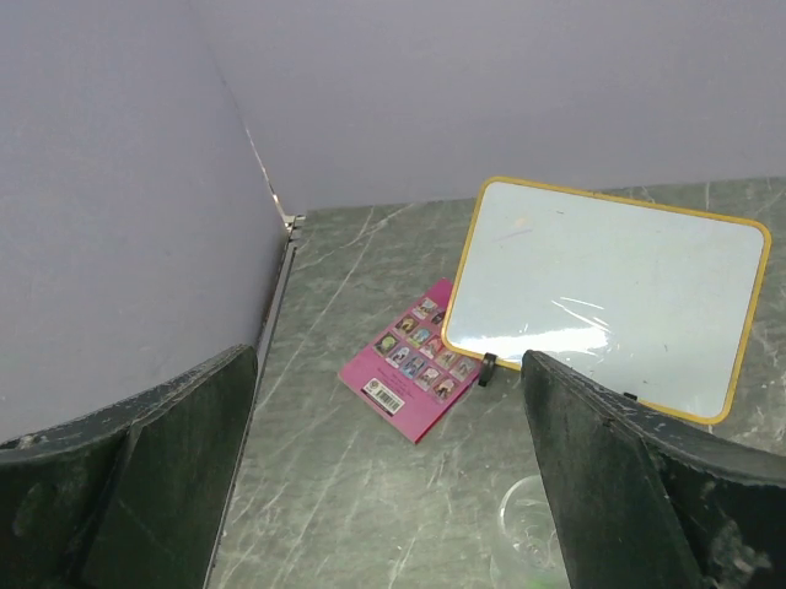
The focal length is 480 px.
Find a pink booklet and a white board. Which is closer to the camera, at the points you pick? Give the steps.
Pink booklet: pixel (405, 373), depth ≈ 57.5 cm
White board: pixel (634, 291), depth ≈ 50.6 cm
Comparison: 50.6 < 57.5
Closer to the camera: white board
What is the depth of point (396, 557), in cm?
45.9
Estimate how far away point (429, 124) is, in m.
0.68
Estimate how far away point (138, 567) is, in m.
0.08
